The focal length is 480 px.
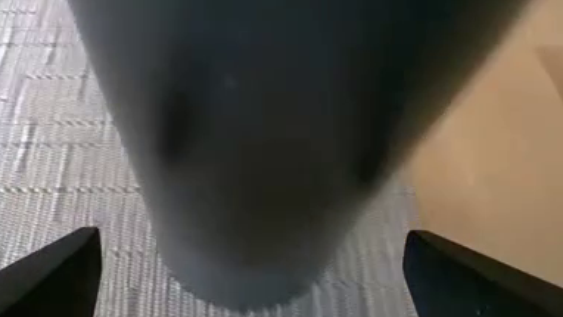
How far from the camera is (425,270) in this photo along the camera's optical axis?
103mm

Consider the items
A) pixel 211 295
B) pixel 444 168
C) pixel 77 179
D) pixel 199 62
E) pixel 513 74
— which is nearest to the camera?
pixel 199 62

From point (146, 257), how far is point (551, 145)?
0.17 meters

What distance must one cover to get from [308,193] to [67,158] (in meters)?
0.11

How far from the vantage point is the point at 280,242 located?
0.11 meters

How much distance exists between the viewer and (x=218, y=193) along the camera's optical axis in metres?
0.09

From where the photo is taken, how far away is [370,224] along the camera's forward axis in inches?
6.68

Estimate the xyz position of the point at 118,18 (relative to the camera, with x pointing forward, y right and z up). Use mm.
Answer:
(64, -22, 19)

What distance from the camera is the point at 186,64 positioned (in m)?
0.07

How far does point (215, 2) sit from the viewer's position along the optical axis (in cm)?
5.6

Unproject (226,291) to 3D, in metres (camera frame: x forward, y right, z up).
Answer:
(0.132, -0.016, -0.037)

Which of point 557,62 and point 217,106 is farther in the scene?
point 557,62

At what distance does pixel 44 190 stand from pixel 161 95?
0.360 ft

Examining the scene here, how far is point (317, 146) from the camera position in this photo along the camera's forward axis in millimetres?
77

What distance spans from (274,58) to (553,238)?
0.508 feet

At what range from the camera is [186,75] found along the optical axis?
67mm

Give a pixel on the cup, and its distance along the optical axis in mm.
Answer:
(258, 95), 67 mm
